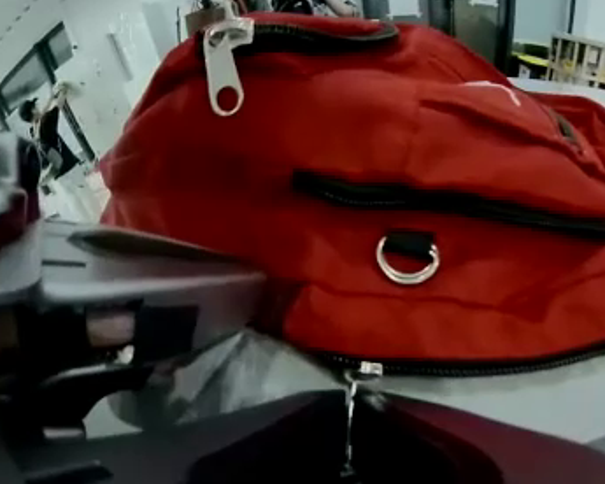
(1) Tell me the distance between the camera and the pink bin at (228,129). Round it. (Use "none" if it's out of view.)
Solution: none
